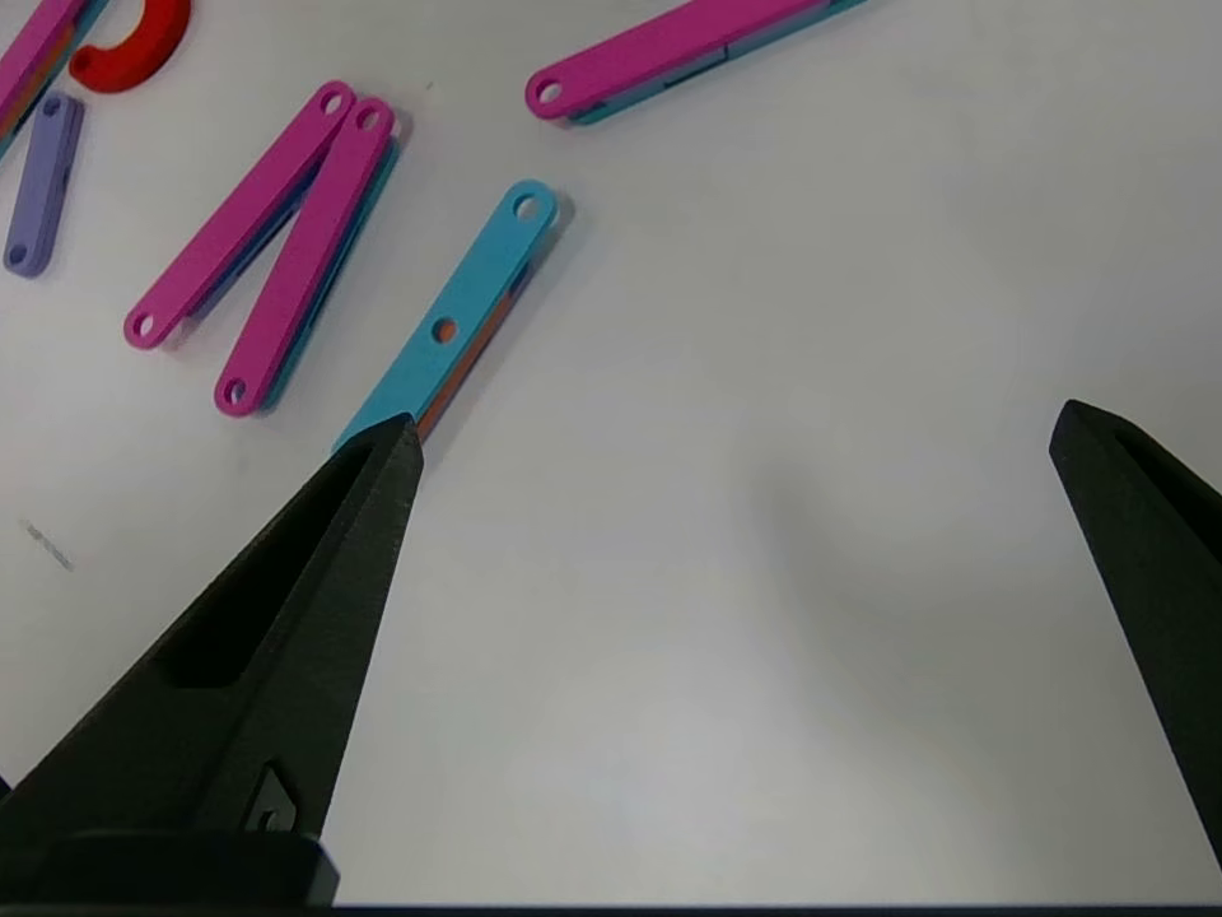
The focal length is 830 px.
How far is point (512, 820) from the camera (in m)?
0.24
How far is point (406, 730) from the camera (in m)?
0.26
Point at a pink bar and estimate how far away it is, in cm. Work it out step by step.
Location: (194, 271)
Endpoints: (134, 344), (349, 88)
Span in pixels = √((349 - 134)² + (344 - 88)²) = 334 px
True span ≈ 12.8 cm
Distance = focal length · true span / span in pixels = 830 · 12.8 / 334 = 31.8 cm
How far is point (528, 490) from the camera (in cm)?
26.7
